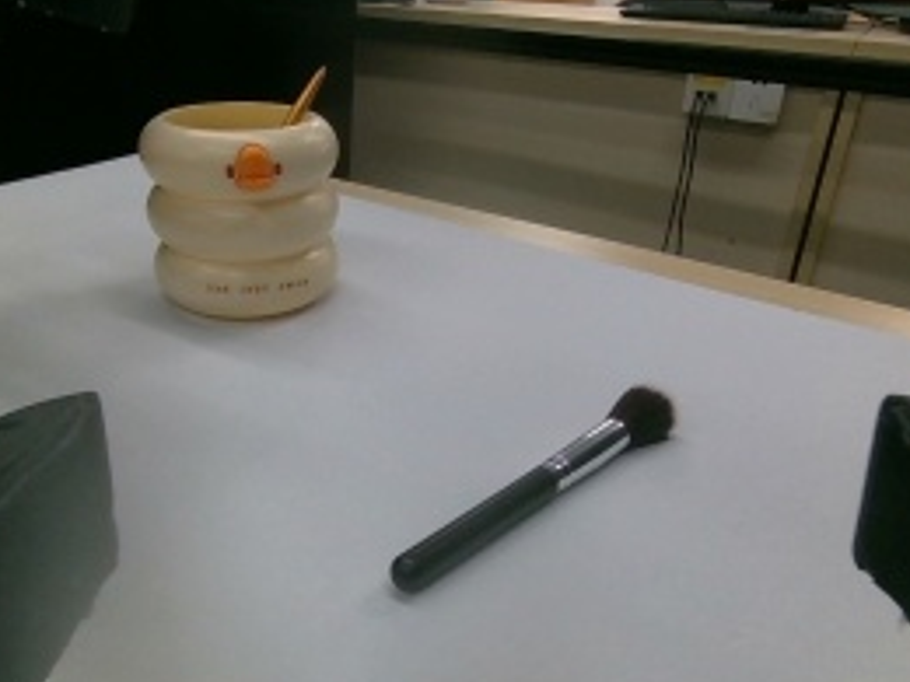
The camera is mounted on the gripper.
- Any idea how wide the holder is?
- 97 millimetres
- Would you say the holder or the makeup brush is farther from the camera?
- The holder
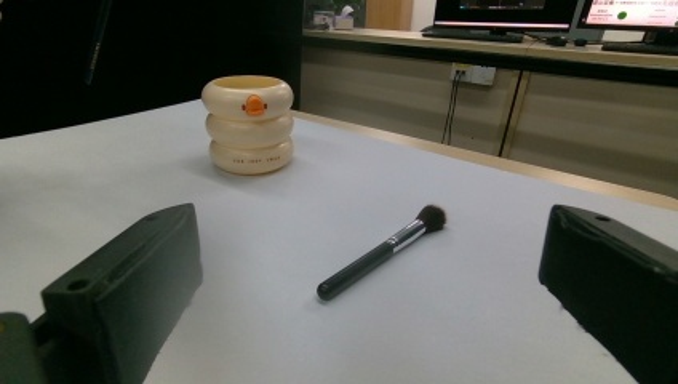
- Any idea how wide the cup is?
- 94 millimetres
- Would you say the cup or the brush is farther from the camera?
- The cup
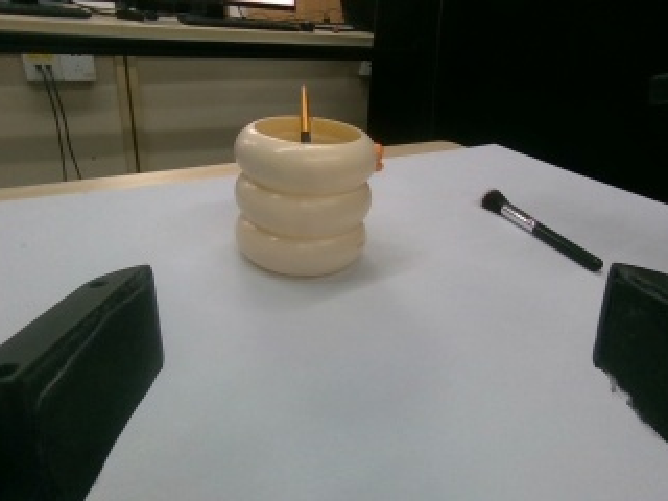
- Any idea how wide the cream ringed holder is?
- 95 millimetres
- Would you say the black makeup brush or the cream ringed holder is farther from the camera?
- The black makeup brush
